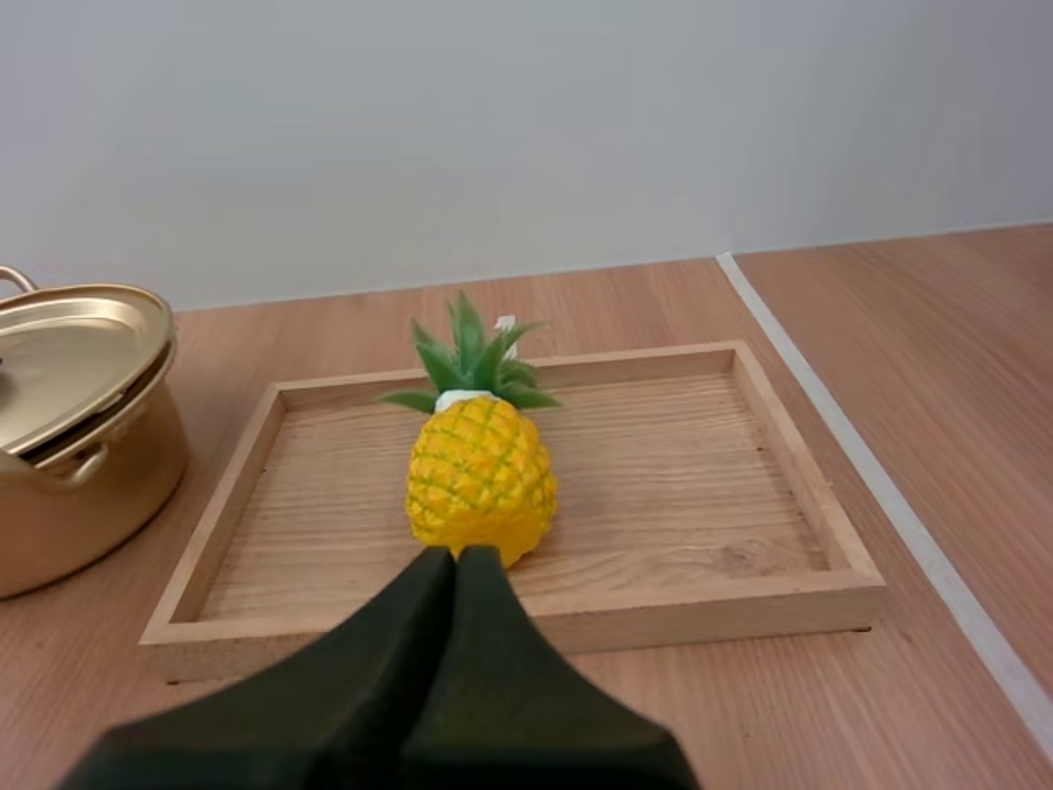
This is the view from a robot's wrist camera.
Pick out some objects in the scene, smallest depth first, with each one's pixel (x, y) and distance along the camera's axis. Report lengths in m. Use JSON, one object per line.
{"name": "yellow toy pineapple", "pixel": [481, 473], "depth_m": 0.221}
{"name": "gold metal pot", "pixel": [92, 440], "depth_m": 0.252}
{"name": "wooden tray", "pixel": [695, 507], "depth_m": 0.272}
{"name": "gold pot lid", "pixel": [68, 356], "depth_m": 0.290}

